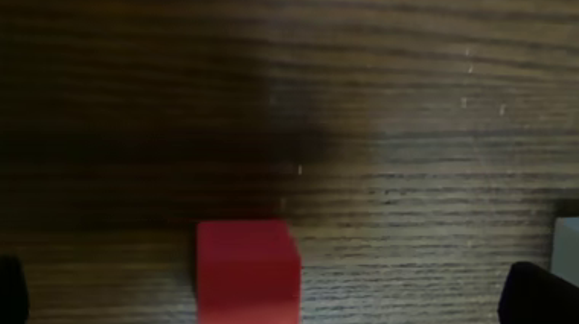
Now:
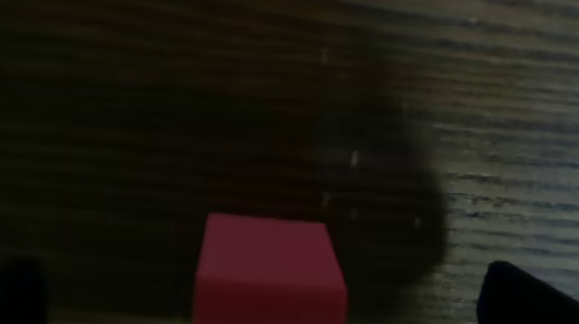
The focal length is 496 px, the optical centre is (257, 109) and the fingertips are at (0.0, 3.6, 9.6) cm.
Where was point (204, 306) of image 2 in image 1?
[205, 279]
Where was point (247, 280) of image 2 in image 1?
[233, 258]
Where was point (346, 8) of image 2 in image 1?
[283, 65]
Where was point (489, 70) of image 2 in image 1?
[385, 99]
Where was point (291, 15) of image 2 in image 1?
[246, 73]
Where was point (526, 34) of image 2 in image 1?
[406, 72]
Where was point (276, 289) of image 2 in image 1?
[254, 261]
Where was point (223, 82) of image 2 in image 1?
[201, 124]
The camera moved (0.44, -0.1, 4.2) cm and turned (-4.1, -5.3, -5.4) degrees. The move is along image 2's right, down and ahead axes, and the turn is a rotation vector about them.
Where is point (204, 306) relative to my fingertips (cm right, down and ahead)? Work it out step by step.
Match in image 1: (205, 279)
Lens distortion: small
Without the rotation = (205, 279) rotated by (4.1, 5.3, 5.4) degrees = (238, 236)
Shift in y = 236 − 306 = -70 px
Pixels from centre = 236 − 109 = 127 px
Depth = (focal length × move down − pixels from centre × move ahead) / shift = (496 × (-0.1) − 127 × 4.2) / (-70) = (-49.6 − 533.4) / (-70) = -583 / (-70) = 8.3 cm
Right of the camera = (x − centre x) × depth / focal length = (204 − 257) × 8.3 / 496 = -0.9 cm
Down from the camera = (y − centre y) × depth / focal length = (306 − 109) × 8.3 / 496 = 3.3 cm
Offset = (right, down, depth) − fingertips = (-0.9, 3.3, 8.3) − (0.0, 3.6, 9.6) = (-0.9, -0.3, -1.3) cm
Between the fingers? yes
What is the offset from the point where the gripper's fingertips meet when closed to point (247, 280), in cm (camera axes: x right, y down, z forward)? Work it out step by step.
Match in image 1: (233, 258)
Lens distortion: small
Without the rotation = (233, 258) rotated by (4.1, 5.3, 5.4) degrees = (267, 219)
Shift in y = 219 − 280 = -61 px
Pixels from centre = 219 − 109 = 110 px
Depth = (focal length × move down − pixels from centre × move ahead) / shift = (496 × (-0.1) − 110 × 4.2) / (-61) = (-49.6 − 462) / (-61) = -511.6 / (-61) = 8.4 cm
Right of the camera = (x − centre x) × depth / focal length = (247 − 257) × 8.4 / 496 = -0.2 cm
Down from the camera = (y − centre y) × depth / focal length = (280 − 109) × 8.4 / 496 = 2.9 cm
Offset = (right, down, depth) − fingertips = (-0.2, 2.9, 8.4) − (0.0, 3.6, 9.6) = (-0.2, -0.7, -1.2) cm
Between the fingers? maybe
